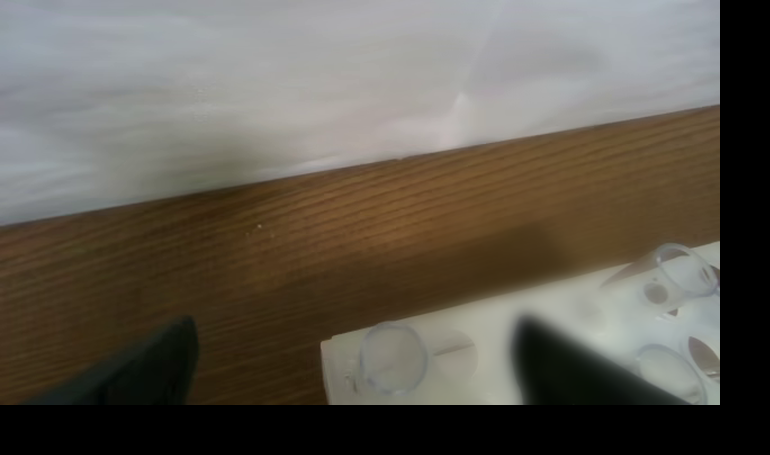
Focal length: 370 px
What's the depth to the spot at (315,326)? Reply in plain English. The camera is 220 mm from the spot at (315,326).
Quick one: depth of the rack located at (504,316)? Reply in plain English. About 138 mm from the camera.
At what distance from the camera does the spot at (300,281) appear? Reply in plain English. It's 235 mm away.
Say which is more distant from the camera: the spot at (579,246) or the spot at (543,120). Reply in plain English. I think the spot at (543,120).
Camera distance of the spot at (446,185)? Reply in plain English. Estimated at 285 mm.
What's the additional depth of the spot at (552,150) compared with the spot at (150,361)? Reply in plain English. I'd say 236 mm.
